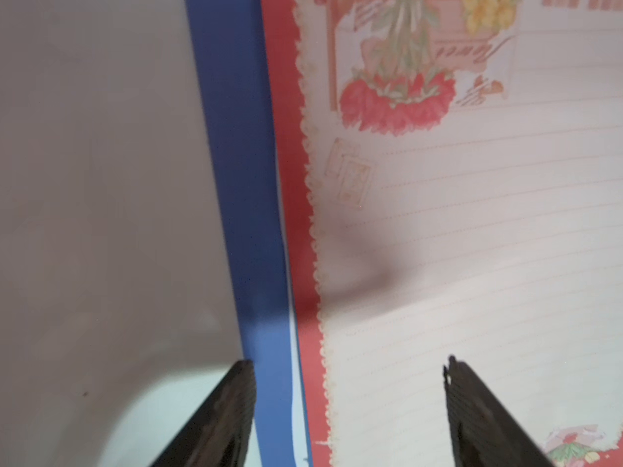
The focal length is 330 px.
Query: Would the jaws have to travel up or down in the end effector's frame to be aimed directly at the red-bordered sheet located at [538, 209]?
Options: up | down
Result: up
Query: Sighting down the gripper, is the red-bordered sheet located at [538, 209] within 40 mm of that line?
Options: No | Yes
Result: No
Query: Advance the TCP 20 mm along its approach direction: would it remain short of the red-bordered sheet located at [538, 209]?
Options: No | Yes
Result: Yes
